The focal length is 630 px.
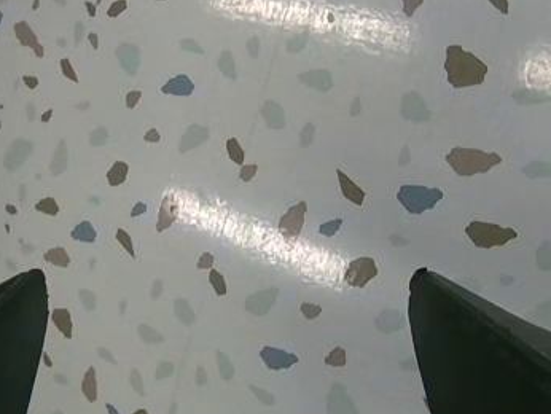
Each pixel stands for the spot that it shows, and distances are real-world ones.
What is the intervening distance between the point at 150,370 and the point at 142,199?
0.304 ft

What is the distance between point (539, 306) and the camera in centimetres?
25.3

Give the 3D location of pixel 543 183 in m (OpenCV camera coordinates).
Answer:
(0.104, -0.009, 0.251)

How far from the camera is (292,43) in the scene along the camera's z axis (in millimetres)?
294

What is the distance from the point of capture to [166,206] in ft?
1.075

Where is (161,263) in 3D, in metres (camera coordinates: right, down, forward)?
(-0.061, 0.030, 0.331)

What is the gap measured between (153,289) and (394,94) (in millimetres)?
160

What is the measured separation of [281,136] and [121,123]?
96mm

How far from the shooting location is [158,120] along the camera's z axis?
1.076 feet

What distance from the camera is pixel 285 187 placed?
0.977ft

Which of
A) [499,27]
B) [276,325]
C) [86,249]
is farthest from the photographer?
[86,249]

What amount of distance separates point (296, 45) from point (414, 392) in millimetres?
164

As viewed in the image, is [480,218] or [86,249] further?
[86,249]

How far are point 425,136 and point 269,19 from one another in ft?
0.305

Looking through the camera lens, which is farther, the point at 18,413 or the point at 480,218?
the point at 480,218

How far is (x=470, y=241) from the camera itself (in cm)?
26.3

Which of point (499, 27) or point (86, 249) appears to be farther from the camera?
point (86, 249)

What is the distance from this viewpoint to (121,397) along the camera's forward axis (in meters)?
0.346

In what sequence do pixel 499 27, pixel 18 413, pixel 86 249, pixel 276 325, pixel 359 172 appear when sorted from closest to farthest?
pixel 18 413, pixel 499 27, pixel 359 172, pixel 276 325, pixel 86 249

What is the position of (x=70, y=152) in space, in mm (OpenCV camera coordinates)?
(-118, -32, 355)

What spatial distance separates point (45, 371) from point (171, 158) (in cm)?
15.9

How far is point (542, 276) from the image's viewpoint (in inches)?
9.93

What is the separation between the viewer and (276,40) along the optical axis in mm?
297
